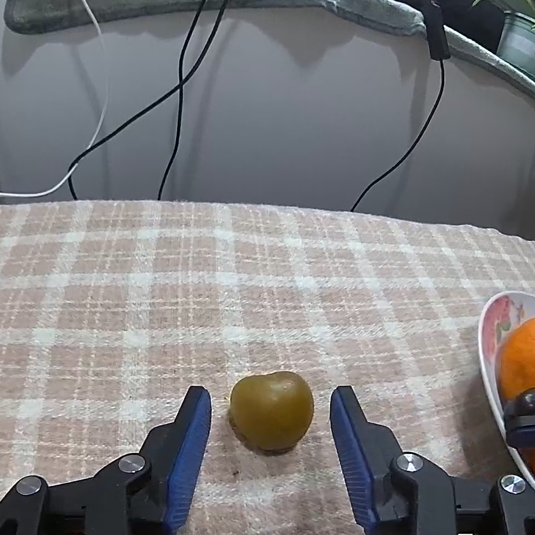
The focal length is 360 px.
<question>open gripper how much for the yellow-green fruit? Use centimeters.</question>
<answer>roughly 3.4 cm</answer>
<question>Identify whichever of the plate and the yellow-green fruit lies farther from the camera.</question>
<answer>the plate</answer>
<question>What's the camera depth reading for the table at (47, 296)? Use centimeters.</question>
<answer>roughly 16.3 cm</answer>
